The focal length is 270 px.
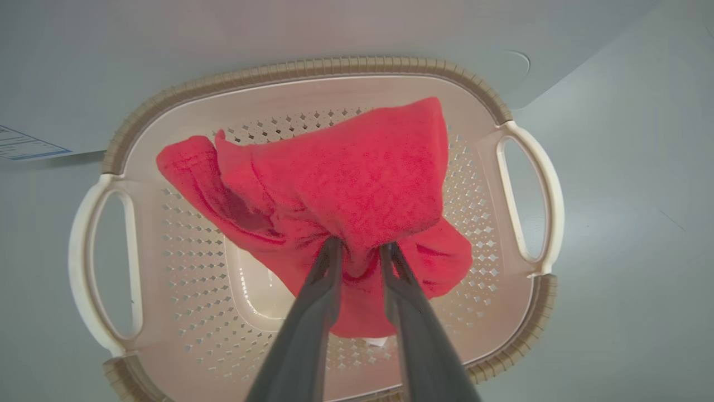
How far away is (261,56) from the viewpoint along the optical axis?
0.646 feet

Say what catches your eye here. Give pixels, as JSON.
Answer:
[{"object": "garment", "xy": [345, 173]}, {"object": "basket", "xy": [313, 65]}]
